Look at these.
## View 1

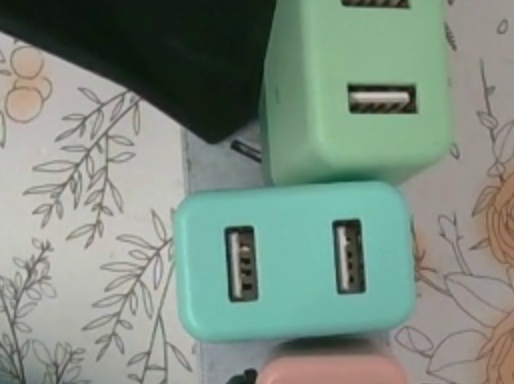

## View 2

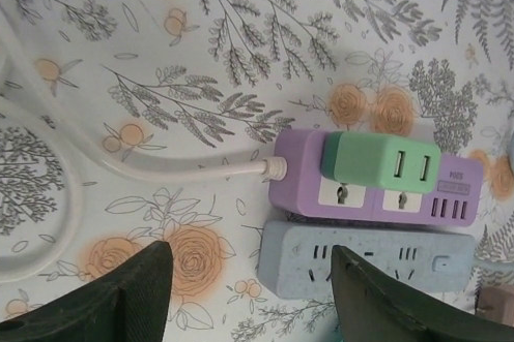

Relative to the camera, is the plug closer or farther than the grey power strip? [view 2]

closer

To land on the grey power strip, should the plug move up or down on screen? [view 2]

down

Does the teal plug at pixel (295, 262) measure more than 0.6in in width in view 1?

yep

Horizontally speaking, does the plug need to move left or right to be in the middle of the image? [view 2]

left

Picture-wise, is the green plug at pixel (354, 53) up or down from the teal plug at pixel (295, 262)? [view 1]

up

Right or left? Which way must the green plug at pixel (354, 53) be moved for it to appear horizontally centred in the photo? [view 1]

left

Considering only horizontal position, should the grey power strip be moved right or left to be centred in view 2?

left

